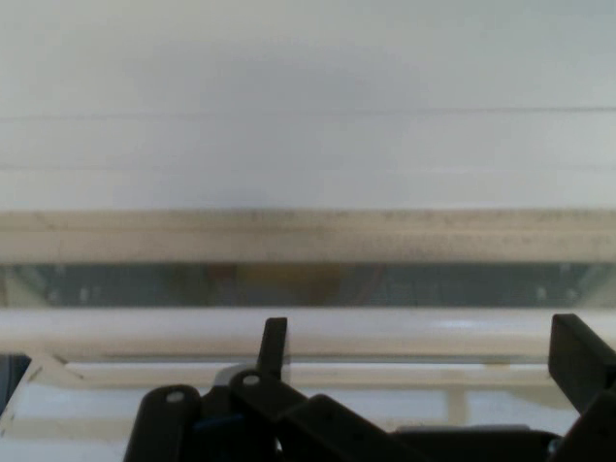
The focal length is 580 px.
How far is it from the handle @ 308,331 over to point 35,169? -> About 14.3 centimetres.
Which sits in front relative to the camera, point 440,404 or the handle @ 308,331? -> The handle @ 308,331.
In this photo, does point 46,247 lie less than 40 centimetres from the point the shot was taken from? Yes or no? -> Yes.
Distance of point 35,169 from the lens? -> About 26.8 centimetres.
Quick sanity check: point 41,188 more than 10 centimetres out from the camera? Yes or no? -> Yes.
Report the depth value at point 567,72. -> About 28.9 centimetres.
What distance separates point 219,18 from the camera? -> About 30.6 centimetres.
